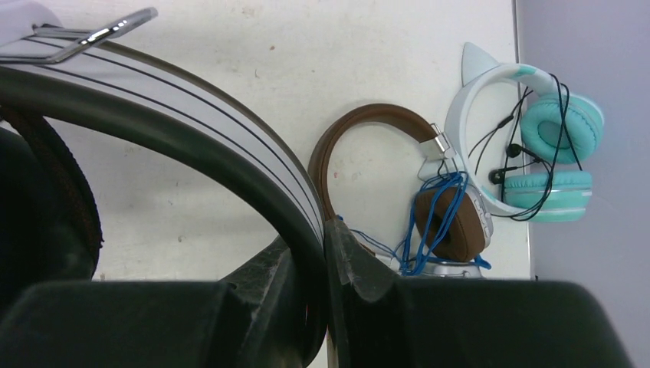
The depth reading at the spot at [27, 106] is 69 mm.
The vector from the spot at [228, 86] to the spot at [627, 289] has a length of 489 mm.
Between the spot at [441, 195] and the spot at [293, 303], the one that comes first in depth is the spot at [293, 303].
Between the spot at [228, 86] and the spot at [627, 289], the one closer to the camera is the spot at [228, 86].
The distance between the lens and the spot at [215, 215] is 285 mm.
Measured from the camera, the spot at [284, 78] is 307 mm away.
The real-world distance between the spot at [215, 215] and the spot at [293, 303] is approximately 220 mm.
